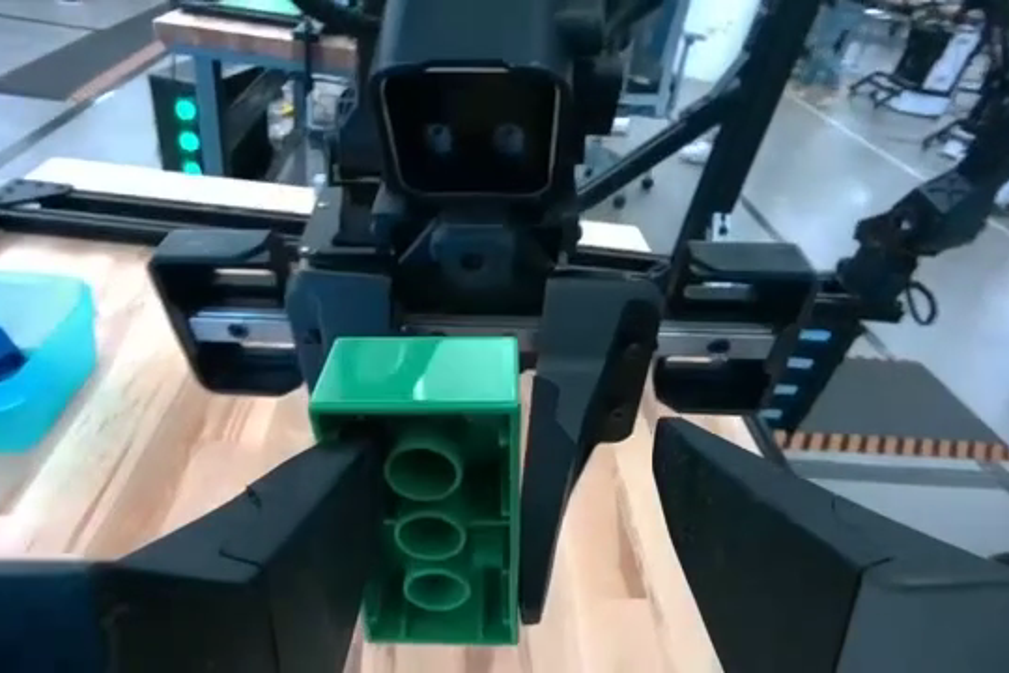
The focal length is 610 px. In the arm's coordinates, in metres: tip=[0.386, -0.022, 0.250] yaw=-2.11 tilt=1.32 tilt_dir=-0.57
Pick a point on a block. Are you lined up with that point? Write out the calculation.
Block: pixel (428, 386)
Spot straight below the gripper: (505, 555)
Error right in the image ≈ -0.020 m
Error up in the image ≈ -0.005 m, after correcting for the viewing angle (in raw pixels, the point is above the landing spot)
Image right, in the arm's axes = (cos(yaw), sin(yaw)) = (cos(-2.11), sin(-2.11)) = (-0.513, -0.858)
Image up, in the arm's axes = (-sin(yaw), cos(yaw)) = (0.858, -0.513)
Move = error right × image right + error up × image up = -0.020 × (-0.513, -0.858) + (-0.005) × (0.858, -0.513) = (0.006, 0.020) m
Target = tip + move = (0.386, -0.022) + (0.006, 0.020) = (0.392, -0.002) m
Length of the move = √(0.006² + 0.020²) = 0.021 m
Lined up (within 0.02 m)? 0.021 ≥ 0.02, so no
